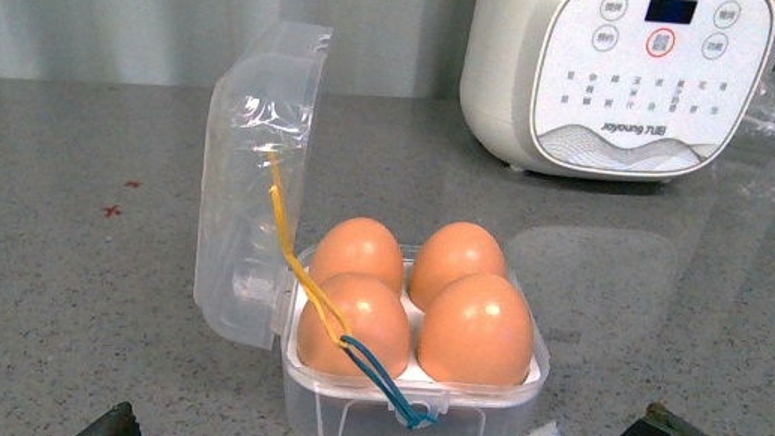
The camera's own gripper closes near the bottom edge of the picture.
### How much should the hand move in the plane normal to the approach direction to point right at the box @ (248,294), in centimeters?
3.6 centimeters left, then 2.9 centimeters down

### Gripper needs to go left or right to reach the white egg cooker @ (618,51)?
right

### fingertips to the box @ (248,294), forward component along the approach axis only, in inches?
3.8 inches

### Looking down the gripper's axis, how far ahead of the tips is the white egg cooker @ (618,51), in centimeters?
35.5 centimeters

